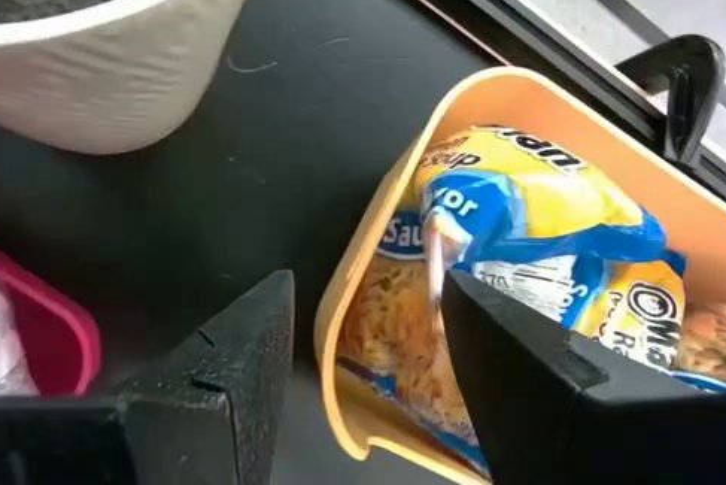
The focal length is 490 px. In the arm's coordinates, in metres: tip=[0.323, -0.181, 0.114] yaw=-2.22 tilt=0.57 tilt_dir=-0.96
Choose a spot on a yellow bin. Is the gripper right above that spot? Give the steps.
Yellow bin: pixel (374, 267)
Spot straight below the gripper: (343, 296)
Error right in the image ≈ 0.012 m
Error up in the image ≈ 0.009 m
Image right, in the arm's axes = (cos(yaw), sin(yaw)) = (cos(-2.22), sin(-2.22)) = (-0.605, -0.797)
Image up, in the arm's axes = (-sin(yaw), cos(yaw)) = (0.797, -0.605)
Move = error right · image right + error up · image up = 0.012 · (-0.605, -0.797) + 0.009 · (0.797, -0.605) = (0.000, -0.015) m
Goal = tip + move = (0.323, -0.181) + (0.000, -0.015) = (0.323, -0.196) m
Length of the move = √(0.000² + (-0.015)²) = 0.015 m
Lined up (within 0.02 m)? 0.015 < 0.02, so yes
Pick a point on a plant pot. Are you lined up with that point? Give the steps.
Plant pot: pixel (70, 58)
Spot straight below the gripper: (343, 296)
Error right in the image ≈ -0.063 m
Error up in the image ≈ 0.042 m
Image right, in the arm's axes = (cos(yaw), sin(yaw)) = (cos(-2.22), sin(-2.22)) = (-0.605, -0.797)
Image up, in the arm's axes = (-sin(yaw), cos(yaw)) = (0.797, -0.605)
Move = error right · image right + error up · image up = -0.063 · (-0.605, -0.797) + 0.042 · (0.797, -0.605) = (0.072, 0.025) m
Goal = tip + move = (0.323, -0.181) + (0.072, 0.025) = (0.395, -0.156) m
Length of the move = √(0.072² + 0.025²) = 0.076 m
Lined up (within 0.02 m)? 0.076 ≥ 0.02, so no
